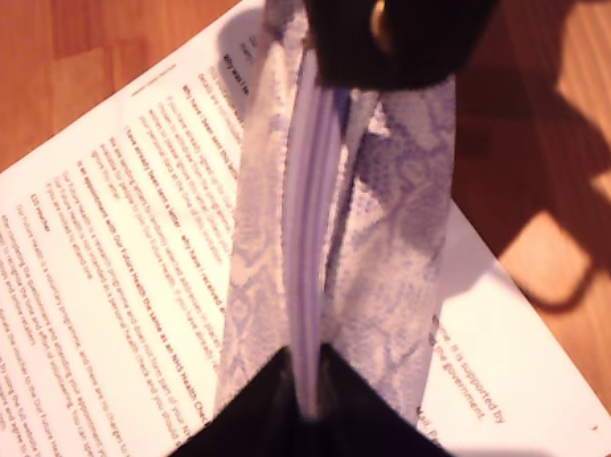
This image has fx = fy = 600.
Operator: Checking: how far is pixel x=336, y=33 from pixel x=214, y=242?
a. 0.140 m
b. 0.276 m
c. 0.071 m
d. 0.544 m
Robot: a
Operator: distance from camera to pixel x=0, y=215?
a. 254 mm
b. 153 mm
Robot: a
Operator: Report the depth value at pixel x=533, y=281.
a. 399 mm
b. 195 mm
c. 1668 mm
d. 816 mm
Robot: b
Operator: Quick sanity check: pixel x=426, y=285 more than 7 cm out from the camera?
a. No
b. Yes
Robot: b
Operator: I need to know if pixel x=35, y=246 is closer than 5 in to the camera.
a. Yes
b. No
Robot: b
